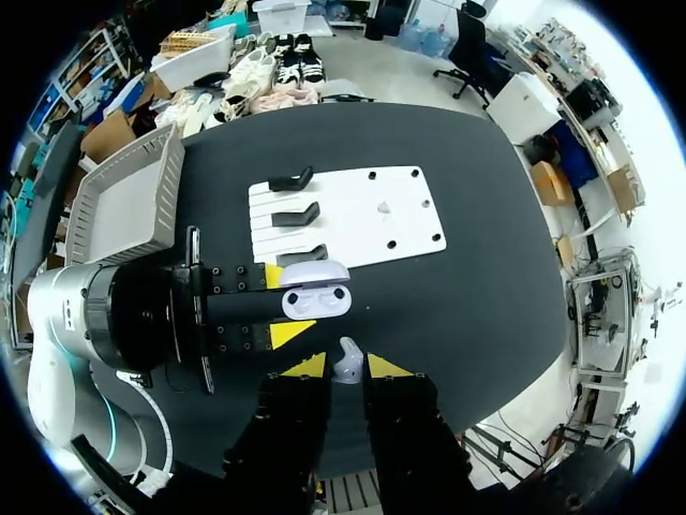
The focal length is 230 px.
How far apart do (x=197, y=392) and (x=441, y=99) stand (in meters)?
2.383

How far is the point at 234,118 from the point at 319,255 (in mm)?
670

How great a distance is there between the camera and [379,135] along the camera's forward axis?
380mm

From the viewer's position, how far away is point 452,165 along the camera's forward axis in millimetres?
391

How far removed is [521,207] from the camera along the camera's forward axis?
407mm

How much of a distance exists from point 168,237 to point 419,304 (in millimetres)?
417

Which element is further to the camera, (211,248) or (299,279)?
(211,248)

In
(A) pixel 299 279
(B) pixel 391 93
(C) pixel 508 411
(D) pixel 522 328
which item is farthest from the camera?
(B) pixel 391 93

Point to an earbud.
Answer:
(345,357)

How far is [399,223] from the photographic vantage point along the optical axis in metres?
0.343

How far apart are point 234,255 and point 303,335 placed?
157 millimetres

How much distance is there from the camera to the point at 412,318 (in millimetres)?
329

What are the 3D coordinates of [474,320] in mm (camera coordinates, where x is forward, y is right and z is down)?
(343, 220, 88)

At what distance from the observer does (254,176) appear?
1.100 ft

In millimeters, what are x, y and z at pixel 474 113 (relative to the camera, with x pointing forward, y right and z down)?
(1518, 1203, -1487)

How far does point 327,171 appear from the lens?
1.154 feet

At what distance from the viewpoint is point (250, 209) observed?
0.317 m

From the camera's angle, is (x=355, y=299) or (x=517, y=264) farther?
(x=517, y=264)
